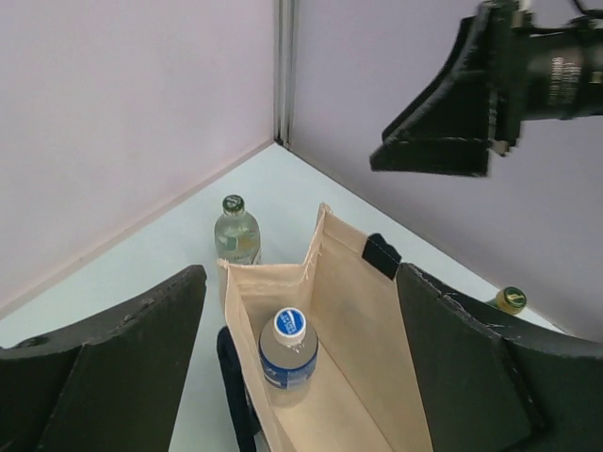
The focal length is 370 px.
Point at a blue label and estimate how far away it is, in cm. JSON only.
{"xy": [289, 322], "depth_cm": 33.8}
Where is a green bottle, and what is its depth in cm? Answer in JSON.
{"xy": [510, 300], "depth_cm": 38.9}
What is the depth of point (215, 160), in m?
0.741
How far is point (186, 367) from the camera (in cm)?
12.6
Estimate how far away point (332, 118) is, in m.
0.733
